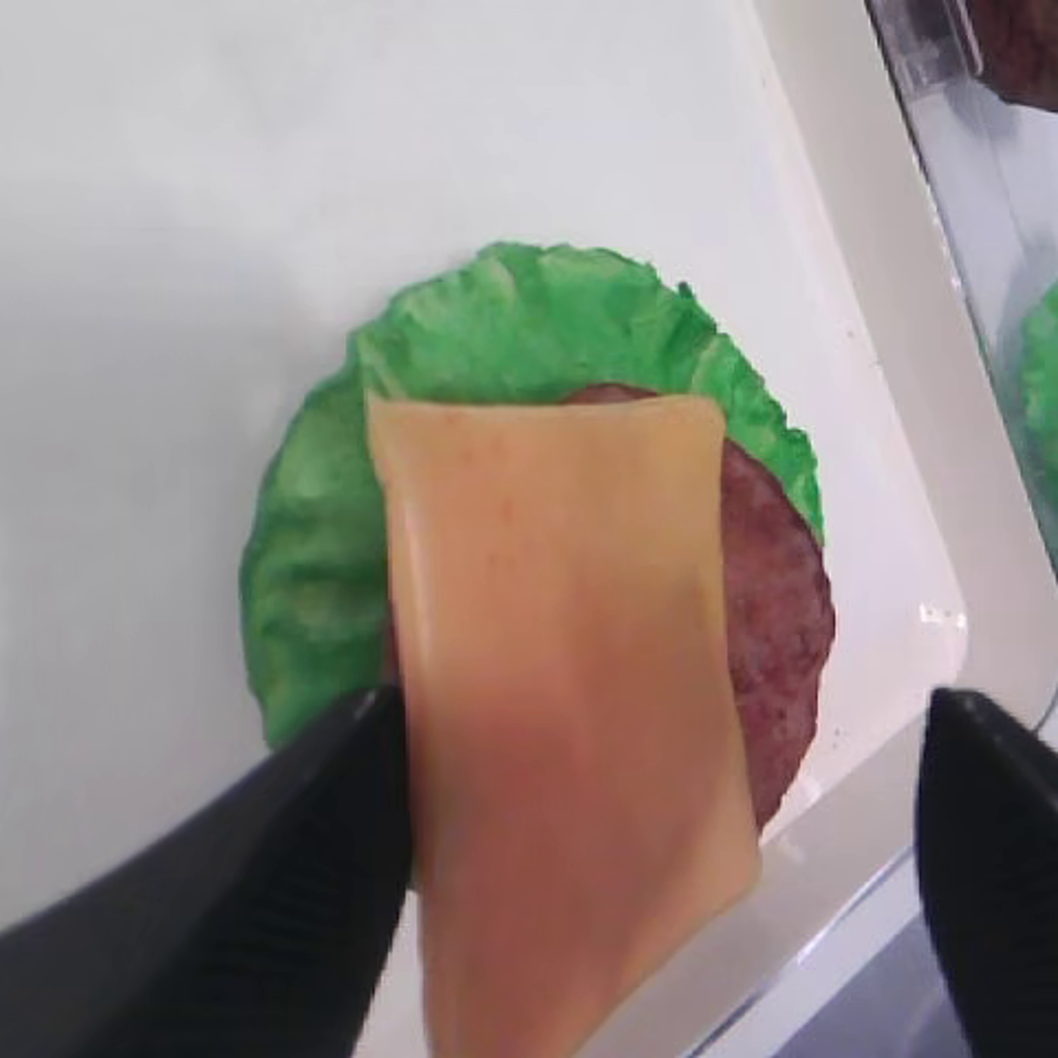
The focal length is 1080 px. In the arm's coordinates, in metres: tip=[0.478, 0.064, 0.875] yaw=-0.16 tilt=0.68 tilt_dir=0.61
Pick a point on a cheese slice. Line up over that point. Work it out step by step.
Cheese slice: pixel (585, 821)
Spot straight below the gripper: (586, 711)
Gap right in the picture ≈ -0.001 m
Gap up in the picture ≈ -0.013 m
Picture right, in the arm's axes = (cos(yaw), sin(yaw)) = (cos(-0.16), sin(-0.16)) = (0.987, -0.159)
Picture up, in the arm's axes = (-sin(yaw), cos(yaw)) = (0.159, 0.987)
Move = gap right · picture right + gap up · picture up = -0.001 · (0.987, -0.159) + (-0.013) · (0.159, 0.987) = (-0.003, -0.013) m
New position = tip + move = (0.478, 0.064) + (-0.003, -0.013) = (0.475, 0.051) m
Length of the move = √((-0.003)² + (-0.013)²) = 0.013 m
Lined up before moving (within 0.02 m)? 0.013 < 0.02, so yes
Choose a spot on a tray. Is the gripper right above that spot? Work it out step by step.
Tray: pixel (199, 188)
Spot straight below the gripper: (586, 711)
Gap right in the picture ≈ -0.039 m
Gap up in the picture ≈ 0.084 m
Picture right, in the arm's axes = (cos(yaw), sin(yaw)) = (cos(-0.16), sin(-0.16)) = (0.987, -0.159)
Picture up, in the arm's axes = (-sin(yaw), cos(yaw)) = (0.159, 0.987)
Move = gap right · picture right + gap up · picture up = -0.039 · (0.987, -0.159) + 0.084 · (0.159, 0.987) = (-0.025, 0.089) m
New position = tip + move = (0.478, 0.064) + (-0.025, 0.089) = (0.453, 0.153) m
Length of the move = √((-0.025)² + 0.089²) = 0.092 m
Lined up (within 0.02 m)? 0.092 ≥ 0.02, so no
